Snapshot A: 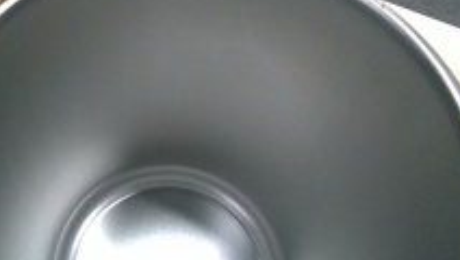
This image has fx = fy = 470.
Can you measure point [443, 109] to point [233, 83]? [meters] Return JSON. {"result_m": 0.038}
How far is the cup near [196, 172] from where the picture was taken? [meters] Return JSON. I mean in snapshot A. {"result_m": 0.121}
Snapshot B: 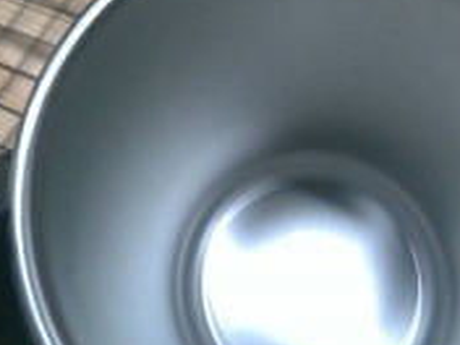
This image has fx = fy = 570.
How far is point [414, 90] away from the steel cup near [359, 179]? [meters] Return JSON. {"result_m": 0.028}
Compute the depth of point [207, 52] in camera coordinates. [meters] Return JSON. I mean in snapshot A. {"result_m": 0.095}
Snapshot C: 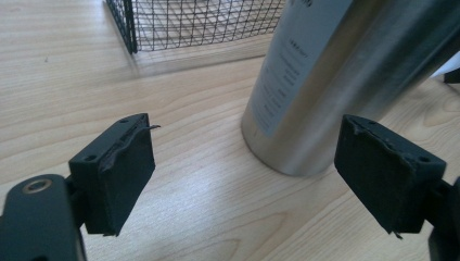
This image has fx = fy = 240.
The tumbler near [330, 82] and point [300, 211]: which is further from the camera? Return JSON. {"result": "point [300, 211]"}
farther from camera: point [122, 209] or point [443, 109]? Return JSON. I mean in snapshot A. {"result": "point [122, 209]"}
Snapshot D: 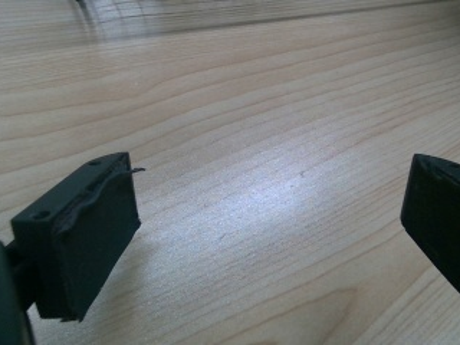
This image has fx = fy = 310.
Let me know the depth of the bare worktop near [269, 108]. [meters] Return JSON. {"result_m": 0.166}
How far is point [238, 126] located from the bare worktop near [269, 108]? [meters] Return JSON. {"result_m": 0.023}
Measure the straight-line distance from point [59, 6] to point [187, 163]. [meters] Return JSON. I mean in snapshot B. {"result_m": 0.132}
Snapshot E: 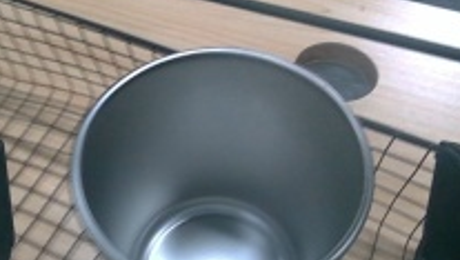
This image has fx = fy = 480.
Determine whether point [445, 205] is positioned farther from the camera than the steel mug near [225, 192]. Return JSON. {"result": false}
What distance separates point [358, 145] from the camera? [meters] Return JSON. {"result_m": 0.146}
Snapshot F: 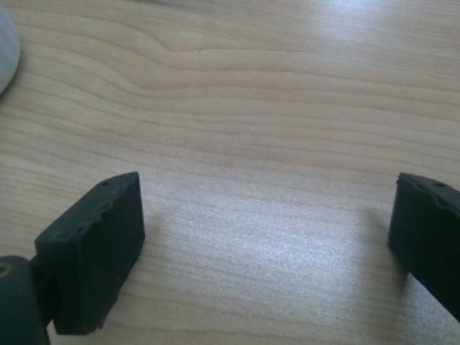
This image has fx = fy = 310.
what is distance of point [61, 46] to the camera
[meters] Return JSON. {"result_m": 0.150}
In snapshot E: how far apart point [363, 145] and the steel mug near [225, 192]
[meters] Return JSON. {"result_m": 0.084}
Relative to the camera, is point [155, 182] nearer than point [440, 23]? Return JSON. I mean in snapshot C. {"result": false}
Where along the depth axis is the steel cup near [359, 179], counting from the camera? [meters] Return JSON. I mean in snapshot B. {"result_m": 0.115}
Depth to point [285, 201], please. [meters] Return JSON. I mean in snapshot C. {"result_m": 0.174}
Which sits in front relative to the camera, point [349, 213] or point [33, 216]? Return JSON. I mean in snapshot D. {"result": "point [33, 216]"}
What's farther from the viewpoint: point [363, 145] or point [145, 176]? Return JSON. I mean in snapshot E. {"result": "point [145, 176]"}
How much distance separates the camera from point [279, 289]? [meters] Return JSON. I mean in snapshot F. {"result_m": 0.097}
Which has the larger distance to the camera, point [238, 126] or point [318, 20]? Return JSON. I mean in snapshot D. {"result": "point [318, 20]"}
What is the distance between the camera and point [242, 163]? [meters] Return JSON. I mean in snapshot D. {"result_m": 0.145}
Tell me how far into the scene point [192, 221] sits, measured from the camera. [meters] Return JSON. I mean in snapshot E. {"result_m": 0.219}
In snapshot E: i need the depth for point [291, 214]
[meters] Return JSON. {"result_m": 0.202}
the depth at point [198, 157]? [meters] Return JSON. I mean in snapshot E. {"result_m": 0.199}
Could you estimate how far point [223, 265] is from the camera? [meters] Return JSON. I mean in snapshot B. {"result_m": 0.115}
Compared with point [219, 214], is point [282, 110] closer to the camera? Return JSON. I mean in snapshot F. {"result": false}
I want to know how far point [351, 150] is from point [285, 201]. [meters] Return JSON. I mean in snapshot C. {"result_m": 0.093}
